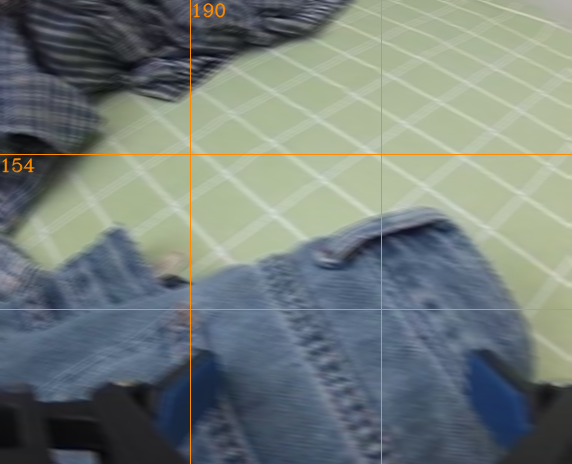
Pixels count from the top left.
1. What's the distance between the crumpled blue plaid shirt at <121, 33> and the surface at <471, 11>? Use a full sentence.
The estimated distance from the surface at <471, 11> to the crumpled blue plaid shirt at <121, 33> is 0.328m.
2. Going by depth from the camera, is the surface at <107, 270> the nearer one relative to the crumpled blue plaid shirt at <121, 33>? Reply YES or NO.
YES.
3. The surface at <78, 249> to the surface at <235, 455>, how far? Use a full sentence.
The segment joining the surface at <78, 249> and the surface at <235, 455> has a length of 0.195m.
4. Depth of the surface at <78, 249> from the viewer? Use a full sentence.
Seen from the camera, the surface at <78, 249> lies at a depth of 0.293m.
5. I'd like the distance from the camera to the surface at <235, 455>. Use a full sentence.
The depth of the surface at <235, 455> is 0.144m.
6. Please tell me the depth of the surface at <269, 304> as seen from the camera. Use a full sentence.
Seen from the camera, the surface at <269, 304> lies at a depth of 0.175m.
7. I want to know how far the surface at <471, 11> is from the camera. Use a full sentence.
Measured from the camera, the surface at <471, 11> is 0.442m away.
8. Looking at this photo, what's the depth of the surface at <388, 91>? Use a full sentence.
The z-distance from the camera to the surface at <388, 91> is 0.363m.
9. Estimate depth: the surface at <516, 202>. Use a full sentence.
The estimated depth of the surface at <516, 202> from the camera is 0.285m.
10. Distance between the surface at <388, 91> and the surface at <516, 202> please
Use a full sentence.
The vector from the surface at <388, 91> to the surface at <516, 202> has a length of 0.134m.
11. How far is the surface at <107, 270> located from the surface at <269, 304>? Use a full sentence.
Taking depth into account, the surface at <107, 270> and the surface at <269, 304> are 0.101m apart.
